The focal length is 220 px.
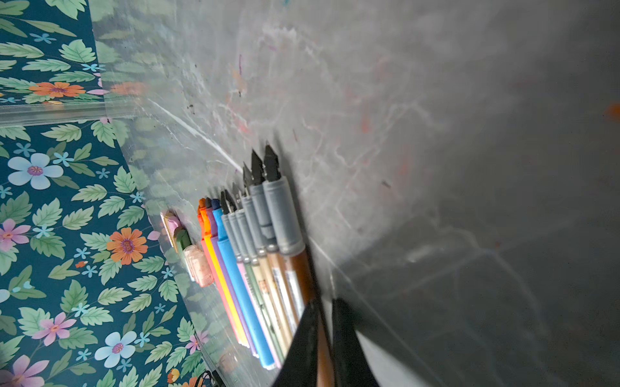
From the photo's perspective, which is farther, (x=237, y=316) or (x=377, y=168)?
(x=237, y=316)

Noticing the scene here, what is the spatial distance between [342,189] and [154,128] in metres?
0.273

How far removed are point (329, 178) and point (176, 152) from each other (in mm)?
202

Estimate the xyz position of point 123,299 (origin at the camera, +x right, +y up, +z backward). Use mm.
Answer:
(-613, -319, -659)

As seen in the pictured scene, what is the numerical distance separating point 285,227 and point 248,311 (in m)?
0.096

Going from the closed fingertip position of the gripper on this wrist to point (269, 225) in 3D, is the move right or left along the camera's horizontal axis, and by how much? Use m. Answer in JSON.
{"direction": "left", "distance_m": 0.024}

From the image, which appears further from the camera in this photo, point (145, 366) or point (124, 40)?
point (145, 366)

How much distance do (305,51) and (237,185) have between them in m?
0.090

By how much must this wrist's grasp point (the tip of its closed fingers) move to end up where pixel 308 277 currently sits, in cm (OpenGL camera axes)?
(-0.6, 1.1, -0.7)

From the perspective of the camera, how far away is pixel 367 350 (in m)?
0.093

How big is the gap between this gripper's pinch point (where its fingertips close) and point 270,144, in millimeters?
72

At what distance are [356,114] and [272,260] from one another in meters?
0.077

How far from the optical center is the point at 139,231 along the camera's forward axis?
69.6cm

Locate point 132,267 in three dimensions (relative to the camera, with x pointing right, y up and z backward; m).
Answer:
(-0.602, -0.237, -0.678)

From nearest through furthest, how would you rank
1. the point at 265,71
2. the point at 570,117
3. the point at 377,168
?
the point at 570,117
the point at 377,168
the point at 265,71

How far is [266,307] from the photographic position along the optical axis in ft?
0.430

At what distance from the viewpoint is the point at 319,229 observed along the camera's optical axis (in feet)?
0.297

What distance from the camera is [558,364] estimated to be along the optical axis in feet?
0.154

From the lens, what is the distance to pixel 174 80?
15.7 centimetres

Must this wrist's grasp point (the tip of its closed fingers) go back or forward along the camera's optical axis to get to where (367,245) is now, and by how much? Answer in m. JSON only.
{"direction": "back", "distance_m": 0.020}

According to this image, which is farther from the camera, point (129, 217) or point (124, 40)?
point (129, 217)

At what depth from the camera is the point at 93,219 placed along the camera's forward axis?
0.632 meters

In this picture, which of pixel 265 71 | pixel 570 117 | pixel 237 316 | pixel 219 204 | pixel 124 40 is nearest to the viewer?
pixel 570 117

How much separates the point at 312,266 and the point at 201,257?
0.686ft

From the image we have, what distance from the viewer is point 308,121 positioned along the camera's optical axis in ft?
0.251

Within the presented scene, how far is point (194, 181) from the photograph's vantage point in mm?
200

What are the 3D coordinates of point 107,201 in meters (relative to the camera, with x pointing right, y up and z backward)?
(-0.656, -0.040, -0.653)
